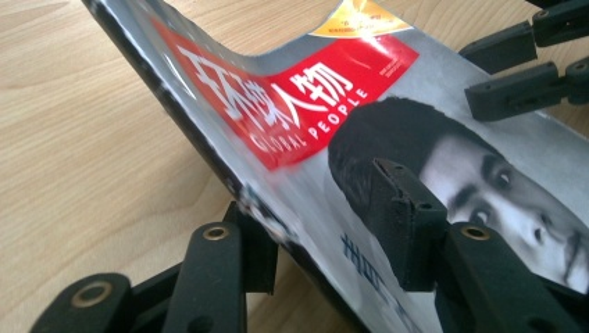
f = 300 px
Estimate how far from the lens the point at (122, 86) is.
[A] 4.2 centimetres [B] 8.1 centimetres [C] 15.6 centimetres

[C] 15.6 centimetres

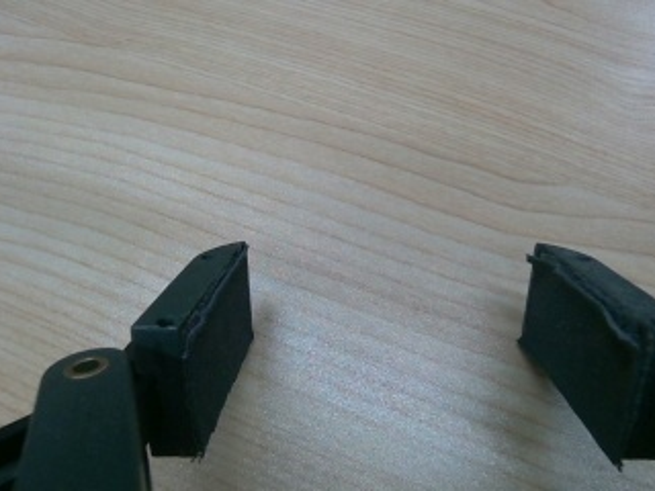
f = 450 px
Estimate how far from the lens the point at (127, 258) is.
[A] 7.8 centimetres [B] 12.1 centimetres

[B] 12.1 centimetres

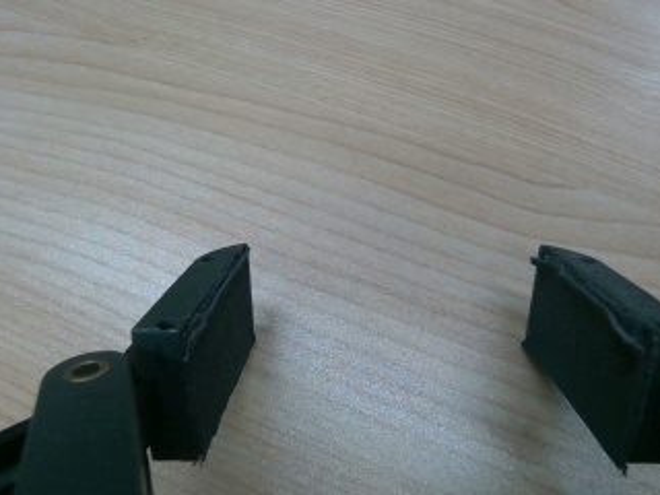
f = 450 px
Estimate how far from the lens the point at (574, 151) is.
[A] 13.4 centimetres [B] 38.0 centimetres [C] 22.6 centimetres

[A] 13.4 centimetres

